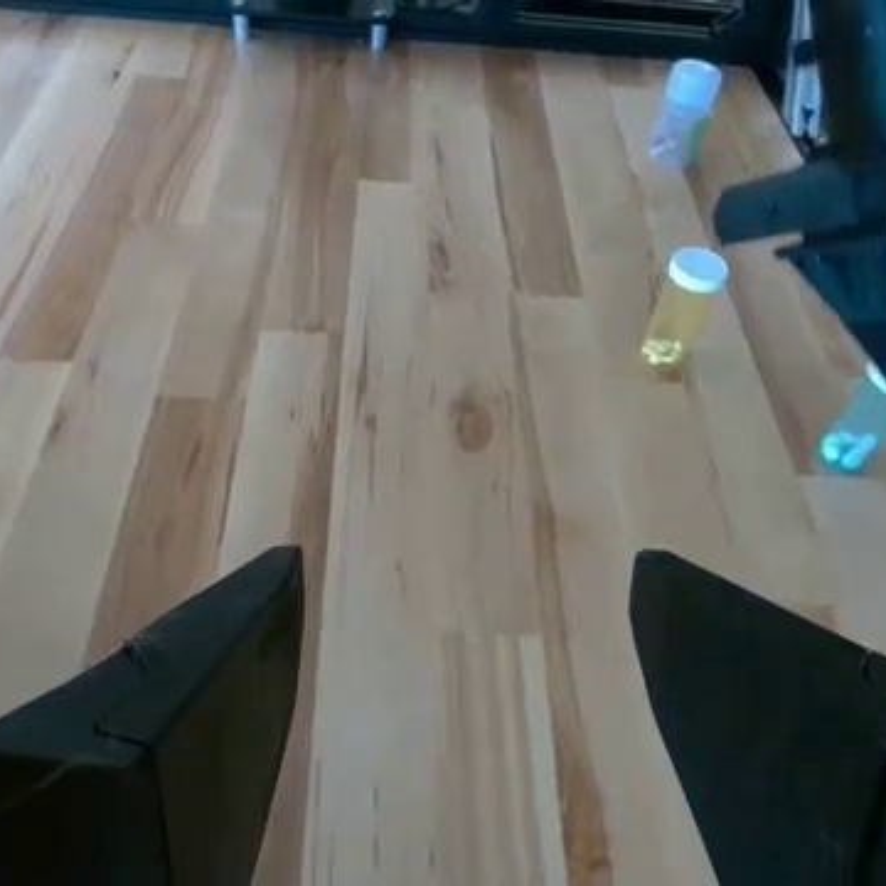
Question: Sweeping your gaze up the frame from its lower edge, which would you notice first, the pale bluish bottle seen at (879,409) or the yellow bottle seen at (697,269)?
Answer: the pale bluish bottle

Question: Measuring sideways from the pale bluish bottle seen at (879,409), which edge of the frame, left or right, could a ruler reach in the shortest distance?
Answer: right

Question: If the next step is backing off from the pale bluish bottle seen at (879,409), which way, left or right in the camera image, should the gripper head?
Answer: left

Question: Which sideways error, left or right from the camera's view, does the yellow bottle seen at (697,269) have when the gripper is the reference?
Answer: right

